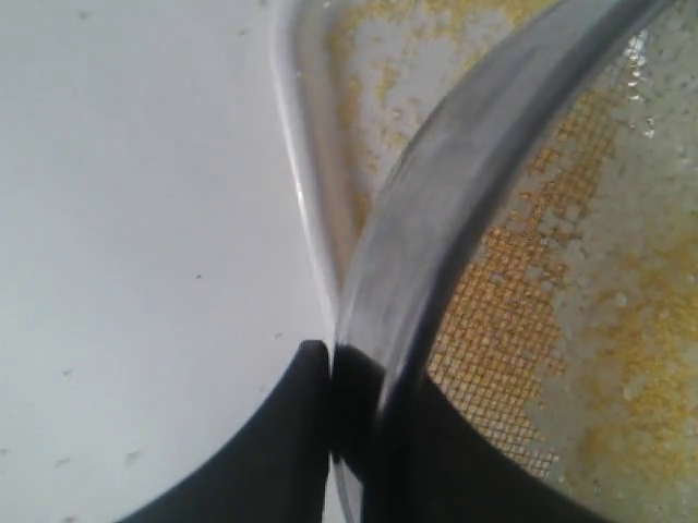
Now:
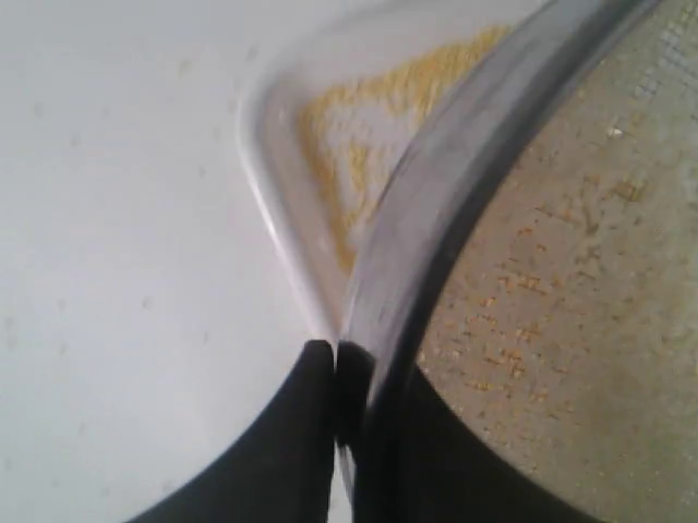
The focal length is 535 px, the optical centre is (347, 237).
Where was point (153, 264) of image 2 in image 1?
[171, 198]
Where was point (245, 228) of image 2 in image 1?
[270, 172]
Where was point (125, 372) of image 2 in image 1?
[125, 313]
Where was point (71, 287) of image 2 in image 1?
[79, 213]
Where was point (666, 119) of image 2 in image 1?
out of view
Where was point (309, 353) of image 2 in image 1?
on the gripper
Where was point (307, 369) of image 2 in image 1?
on the gripper
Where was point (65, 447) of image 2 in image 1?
[45, 394]
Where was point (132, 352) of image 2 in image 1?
[135, 292]
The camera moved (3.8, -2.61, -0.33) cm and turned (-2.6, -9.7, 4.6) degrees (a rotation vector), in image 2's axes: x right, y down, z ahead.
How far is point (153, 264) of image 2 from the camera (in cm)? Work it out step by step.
Match in image 1: (171, 198)
Lens distortion: small
With the camera's turn undone = (171, 198) rotated by (2.6, 9.7, -4.6) degrees = (263, 186)
Shift in x = 263 − 153 = 110 px
Pixels from centre = 263 − 347 = -84 px
Depth = (focal length × move right − pixels from centre × move ahead) / shift = (535 × 3.8 − (-84) × (-0.33)) / 110 = (2033 − 27.72) / 110 = 2005.28 / 110 = 18.2 cm
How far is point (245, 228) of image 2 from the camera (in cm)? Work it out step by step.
Match in image 1: (270, 172)
Lens distortion: small
With the camera's turn undone = (270, 172) rotated by (2.6, 9.7, -4.6) degrees = (355, 151)
Shift in x = 355 − 245 = 110 px
Pixels from centre = 355 − 347 = 8 px
Depth = (focal length × move right − pixels from centre × move ahead) / shift = (535 × 3.8 − 8 × (-0.33)) / 110 = (2033 − (-2.64)) / 110 = 2035.64 / 110 = 18.5 cm
